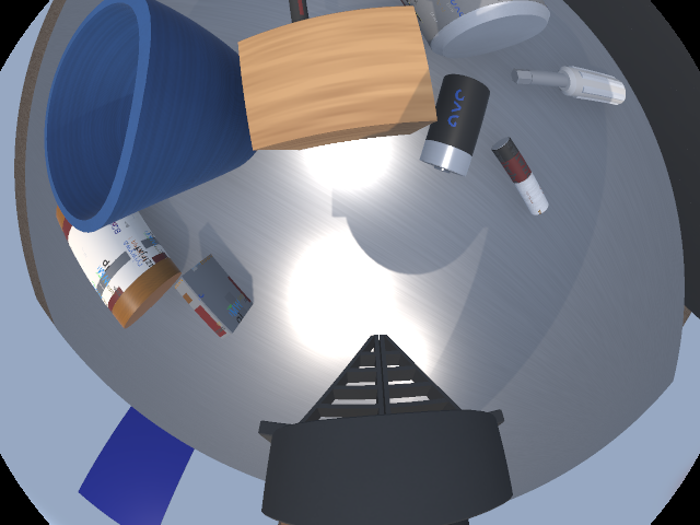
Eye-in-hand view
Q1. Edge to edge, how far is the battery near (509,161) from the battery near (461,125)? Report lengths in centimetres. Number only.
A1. 1.5

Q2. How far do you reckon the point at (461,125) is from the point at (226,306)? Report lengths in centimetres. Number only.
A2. 17.7

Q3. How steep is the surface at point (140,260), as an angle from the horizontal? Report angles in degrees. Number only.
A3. 78

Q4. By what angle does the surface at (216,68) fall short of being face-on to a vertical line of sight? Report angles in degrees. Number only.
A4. 87

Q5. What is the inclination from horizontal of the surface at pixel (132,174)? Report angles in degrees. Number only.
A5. 90

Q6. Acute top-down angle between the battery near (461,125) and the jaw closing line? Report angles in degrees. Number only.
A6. 74

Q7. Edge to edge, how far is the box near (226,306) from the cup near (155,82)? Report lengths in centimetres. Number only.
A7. 5.6

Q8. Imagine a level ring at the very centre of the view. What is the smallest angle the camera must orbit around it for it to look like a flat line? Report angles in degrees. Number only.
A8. 65

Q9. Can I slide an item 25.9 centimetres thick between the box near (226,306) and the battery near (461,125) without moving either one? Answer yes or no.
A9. no

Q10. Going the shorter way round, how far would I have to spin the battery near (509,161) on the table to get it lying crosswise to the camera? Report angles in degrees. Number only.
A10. 44

